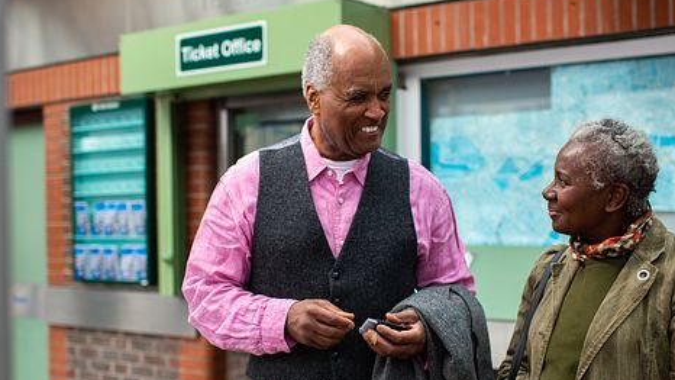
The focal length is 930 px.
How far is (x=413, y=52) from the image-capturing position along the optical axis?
15.6 feet

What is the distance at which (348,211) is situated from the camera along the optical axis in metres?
2.25

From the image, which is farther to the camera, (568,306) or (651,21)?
(651,21)

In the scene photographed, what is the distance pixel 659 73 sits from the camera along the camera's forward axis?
13.5ft

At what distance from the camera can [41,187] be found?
7312 mm

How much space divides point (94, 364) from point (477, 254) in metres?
3.13

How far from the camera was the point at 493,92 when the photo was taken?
4.64m

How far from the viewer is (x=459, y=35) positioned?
458cm

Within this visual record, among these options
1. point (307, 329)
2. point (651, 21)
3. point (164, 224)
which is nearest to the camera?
point (307, 329)

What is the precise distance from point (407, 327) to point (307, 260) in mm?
289

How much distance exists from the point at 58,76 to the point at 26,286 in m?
1.73

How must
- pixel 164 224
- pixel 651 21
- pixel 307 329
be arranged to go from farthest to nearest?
pixel 164 224, pixel 651 21, pixel 307 329

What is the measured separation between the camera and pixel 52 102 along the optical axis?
667cm

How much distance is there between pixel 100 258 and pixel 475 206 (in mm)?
2832

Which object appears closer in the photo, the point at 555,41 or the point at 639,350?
the point at 639,350

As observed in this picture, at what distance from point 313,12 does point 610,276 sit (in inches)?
108

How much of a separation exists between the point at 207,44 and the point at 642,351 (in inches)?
137

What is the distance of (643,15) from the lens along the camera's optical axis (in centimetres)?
399

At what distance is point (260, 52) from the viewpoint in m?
4.85

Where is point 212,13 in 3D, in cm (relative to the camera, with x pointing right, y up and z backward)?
(-77, 109, -577)

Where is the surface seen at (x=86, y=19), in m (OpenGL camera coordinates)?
(-1.74, 1.18, -6.48)

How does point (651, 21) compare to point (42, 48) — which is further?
point (42, 48)

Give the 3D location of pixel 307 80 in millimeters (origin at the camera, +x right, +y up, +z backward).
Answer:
(-71, 260, -2223)
